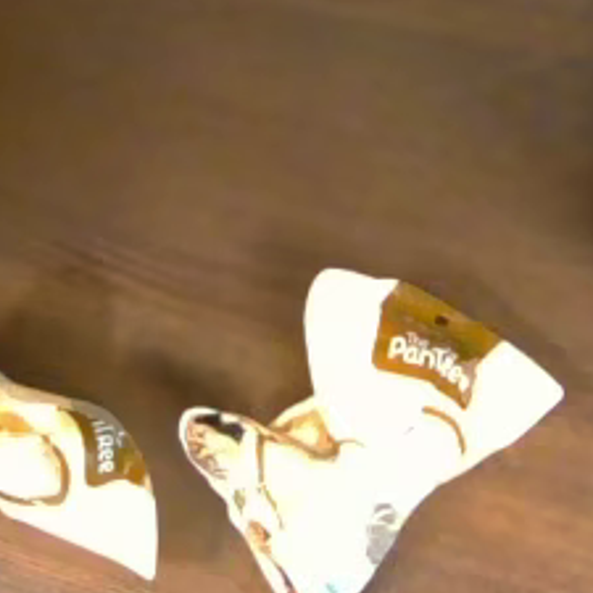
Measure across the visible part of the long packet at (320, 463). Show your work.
Real size: about 17.6 cm
Opposite edges: (248, 547), (455, 311)
Size in the image = sqrt((455 - 248)^2 + (547 - 311)^2) = 314 px
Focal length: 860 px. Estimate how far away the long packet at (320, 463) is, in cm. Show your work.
Depth = focal length * real size / size in the image = 860 * 17.6 / 314 = 48.2 cm
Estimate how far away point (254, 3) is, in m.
0.690
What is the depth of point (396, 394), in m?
0.472
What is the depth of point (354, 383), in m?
0.479
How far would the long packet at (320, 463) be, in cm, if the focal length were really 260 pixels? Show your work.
Depth = focal length * real size / size in the image = 260 * 17.6 / 314 = 14.6 cm
